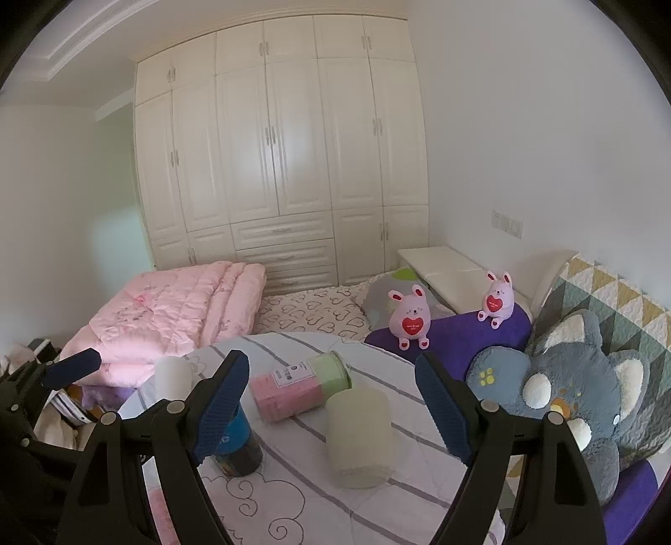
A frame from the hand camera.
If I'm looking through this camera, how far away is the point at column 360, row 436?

0.23 m

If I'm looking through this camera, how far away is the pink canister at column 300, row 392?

0.31 m

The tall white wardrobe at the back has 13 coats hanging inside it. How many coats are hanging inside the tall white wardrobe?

There are 13 coats hanging inside the wardrobe.

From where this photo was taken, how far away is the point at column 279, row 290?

2.10 m

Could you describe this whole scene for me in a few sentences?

This is a bedroom with tall white built-in wardrobes along the back wall and a pink quilt piled up on the left. In front is a table with a striped white cover holding several cylindrical items, with black gripper parts reaching in from the bottom. On the right are a grey plush toy, two pink bunny figures with red hearts, and some purple cushioning.

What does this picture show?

It shows a bedroom with white wardrobes, pink bedding and plush toys, seen past black gripper arms over a table with a few cylindrical items on it.

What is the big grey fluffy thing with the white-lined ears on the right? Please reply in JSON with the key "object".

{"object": "plush toy"}

